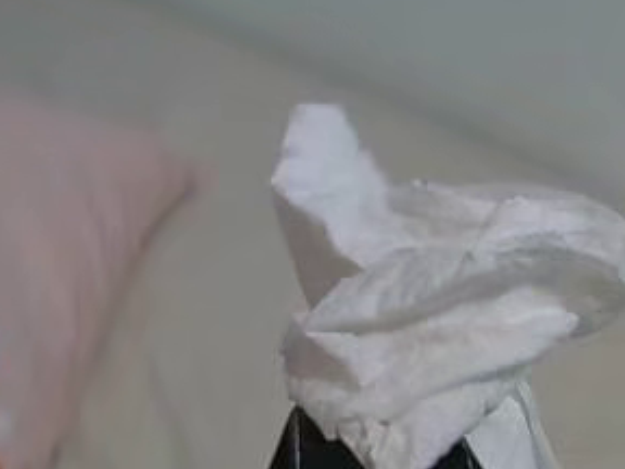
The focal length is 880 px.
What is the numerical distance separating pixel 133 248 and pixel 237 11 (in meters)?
0.421

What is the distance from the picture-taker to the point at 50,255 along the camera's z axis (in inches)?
19.21

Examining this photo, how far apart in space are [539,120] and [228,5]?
0.335m

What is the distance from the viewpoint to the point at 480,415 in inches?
3.51

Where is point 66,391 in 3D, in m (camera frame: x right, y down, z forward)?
(-0.132, 0.084, 0.466)

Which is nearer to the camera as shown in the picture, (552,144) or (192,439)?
(192,439)

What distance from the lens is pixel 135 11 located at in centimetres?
91.0

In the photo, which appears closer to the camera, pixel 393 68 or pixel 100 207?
pixel 100 207

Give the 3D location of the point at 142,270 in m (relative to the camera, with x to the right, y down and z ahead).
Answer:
(-0.121, 0.026, 0.625)

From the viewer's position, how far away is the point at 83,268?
507 mm

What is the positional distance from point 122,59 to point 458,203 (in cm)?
76.9

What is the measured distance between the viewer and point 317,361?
92 mm

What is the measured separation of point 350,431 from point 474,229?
0.102ft

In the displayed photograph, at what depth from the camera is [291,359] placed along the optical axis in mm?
96

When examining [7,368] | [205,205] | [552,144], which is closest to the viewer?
[7,368]

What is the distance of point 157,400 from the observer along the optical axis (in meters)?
0.539

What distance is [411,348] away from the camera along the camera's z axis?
92mm

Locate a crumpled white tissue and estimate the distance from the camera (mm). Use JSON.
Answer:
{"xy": [452, 307], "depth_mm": 95}
